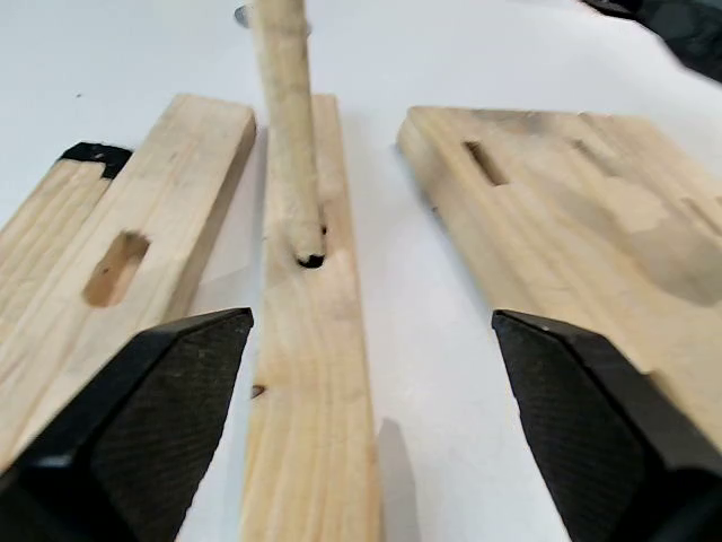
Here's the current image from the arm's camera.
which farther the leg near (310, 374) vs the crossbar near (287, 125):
leg
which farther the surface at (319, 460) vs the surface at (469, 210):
surface at (469, 210)
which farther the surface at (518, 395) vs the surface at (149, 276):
surface at (149, 276)
